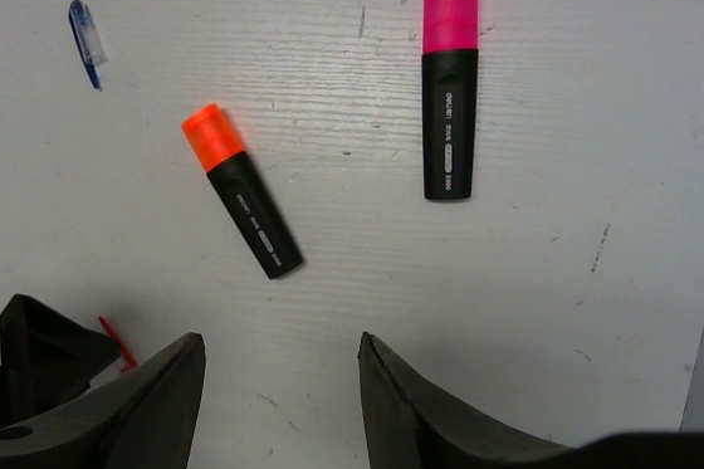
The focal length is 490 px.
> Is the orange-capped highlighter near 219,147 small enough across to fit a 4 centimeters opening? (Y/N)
Y
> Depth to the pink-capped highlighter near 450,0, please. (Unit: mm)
238 millimeters
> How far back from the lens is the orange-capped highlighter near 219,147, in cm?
28.1 centimeters
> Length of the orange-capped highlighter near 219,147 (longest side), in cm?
10.5 centimeters
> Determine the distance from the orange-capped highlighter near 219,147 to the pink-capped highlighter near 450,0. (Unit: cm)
14.1 centimeters
